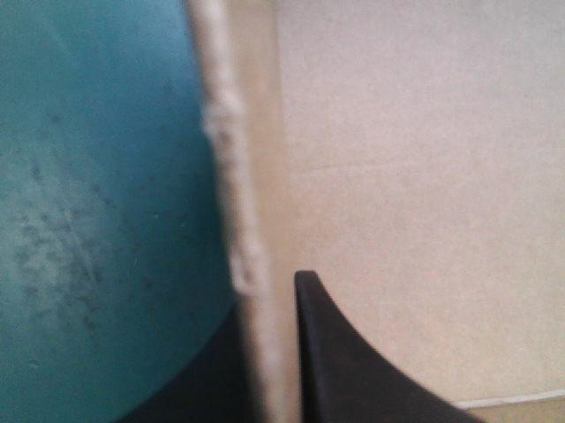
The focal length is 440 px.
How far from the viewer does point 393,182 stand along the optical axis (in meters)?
0.141

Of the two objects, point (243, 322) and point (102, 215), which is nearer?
point (243, 322)

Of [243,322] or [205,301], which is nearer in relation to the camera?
[243,322]

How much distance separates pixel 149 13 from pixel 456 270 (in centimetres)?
13.2

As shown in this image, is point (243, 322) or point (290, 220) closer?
point (243, 322)

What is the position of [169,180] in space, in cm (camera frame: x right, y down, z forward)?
(-3.8, -0.3, 15.2)

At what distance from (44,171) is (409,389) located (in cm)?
13.3

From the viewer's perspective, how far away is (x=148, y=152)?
14.9 cm

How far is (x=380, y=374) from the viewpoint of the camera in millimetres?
70

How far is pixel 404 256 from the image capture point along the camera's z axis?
147mm

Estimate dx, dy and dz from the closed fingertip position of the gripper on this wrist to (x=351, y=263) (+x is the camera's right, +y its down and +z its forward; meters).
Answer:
(0.023, -0.006, 0.027)

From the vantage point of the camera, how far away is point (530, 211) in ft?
0.485

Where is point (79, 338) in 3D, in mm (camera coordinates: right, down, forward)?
(-73, 55, 161)

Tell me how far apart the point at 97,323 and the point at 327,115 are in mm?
112

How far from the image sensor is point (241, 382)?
0.224 feet

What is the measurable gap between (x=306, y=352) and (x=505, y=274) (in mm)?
100

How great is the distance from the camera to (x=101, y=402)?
16.7 centimetres

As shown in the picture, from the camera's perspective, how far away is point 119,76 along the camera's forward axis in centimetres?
14.3

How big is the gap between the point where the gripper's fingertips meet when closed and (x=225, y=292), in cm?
4.8

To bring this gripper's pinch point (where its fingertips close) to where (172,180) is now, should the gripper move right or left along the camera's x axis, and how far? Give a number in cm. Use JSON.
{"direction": "left", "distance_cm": 3.9}

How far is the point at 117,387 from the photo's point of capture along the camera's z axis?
167mm

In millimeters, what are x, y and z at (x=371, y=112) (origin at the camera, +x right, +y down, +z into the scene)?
(29, -24, 136)

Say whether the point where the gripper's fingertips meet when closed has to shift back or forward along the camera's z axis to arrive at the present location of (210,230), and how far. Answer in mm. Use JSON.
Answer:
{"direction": "forward", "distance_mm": 34}

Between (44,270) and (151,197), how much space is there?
4.6 cm

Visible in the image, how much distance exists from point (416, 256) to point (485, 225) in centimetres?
2.5
